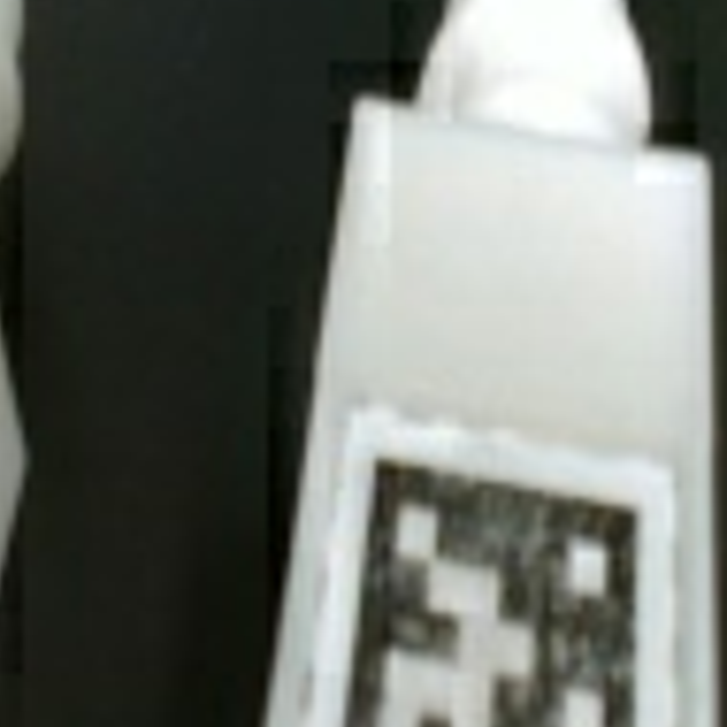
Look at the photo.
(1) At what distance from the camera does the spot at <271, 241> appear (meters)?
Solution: ~0.140 meters
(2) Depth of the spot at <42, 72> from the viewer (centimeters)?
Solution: ~15.1 centimeters
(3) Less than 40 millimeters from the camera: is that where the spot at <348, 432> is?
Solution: no
